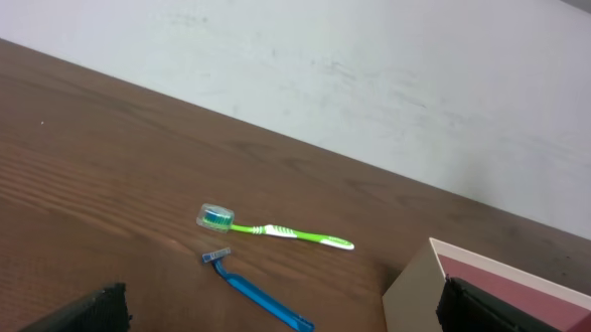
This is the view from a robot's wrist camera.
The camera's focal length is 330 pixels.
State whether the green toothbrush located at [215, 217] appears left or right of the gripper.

left

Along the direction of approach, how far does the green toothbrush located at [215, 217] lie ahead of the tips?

21.9cm

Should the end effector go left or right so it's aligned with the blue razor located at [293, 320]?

right

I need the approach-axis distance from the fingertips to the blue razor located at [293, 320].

12.9cm

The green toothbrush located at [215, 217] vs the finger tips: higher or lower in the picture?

higher

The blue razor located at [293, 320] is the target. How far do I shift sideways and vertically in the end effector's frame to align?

1.4cm right, 15.9cm down

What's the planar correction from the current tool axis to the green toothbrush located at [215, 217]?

6.4cm left, 11.2cm down

